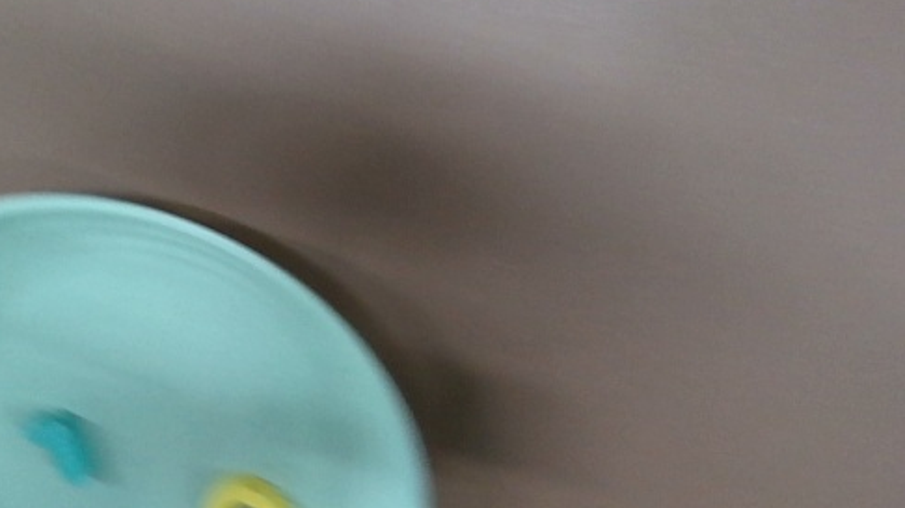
(1) How far would I have to move to get from the green plate seen at (x=25, y=309) to the teal letter seen at (x=67, y=449) in a straight line? [cm] Round it.
Solution: 5
(2) Planning a pinch grasp: is the teal letter seen at (x=67, y=449) narrower than the 3.3 centimeters finger gap?
Solution: yes
